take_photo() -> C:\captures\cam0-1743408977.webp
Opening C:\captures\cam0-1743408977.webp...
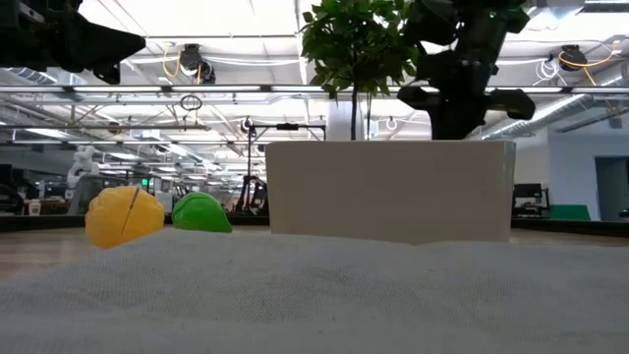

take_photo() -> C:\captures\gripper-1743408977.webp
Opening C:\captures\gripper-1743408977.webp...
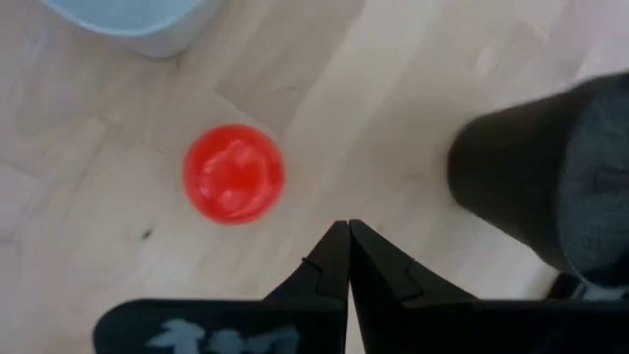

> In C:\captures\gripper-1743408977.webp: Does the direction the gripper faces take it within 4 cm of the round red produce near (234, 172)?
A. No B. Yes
A
